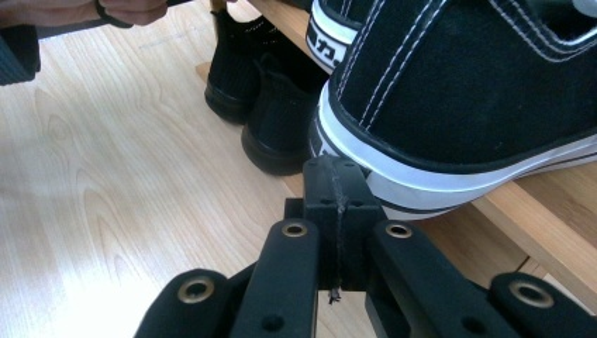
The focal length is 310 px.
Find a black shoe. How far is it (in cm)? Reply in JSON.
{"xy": [245, 38], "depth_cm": 30.6}
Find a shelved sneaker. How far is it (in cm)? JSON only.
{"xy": [456, 137], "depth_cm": 11.8}
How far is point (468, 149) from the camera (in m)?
0.12
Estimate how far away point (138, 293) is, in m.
0.28
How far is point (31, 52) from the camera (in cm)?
20.4
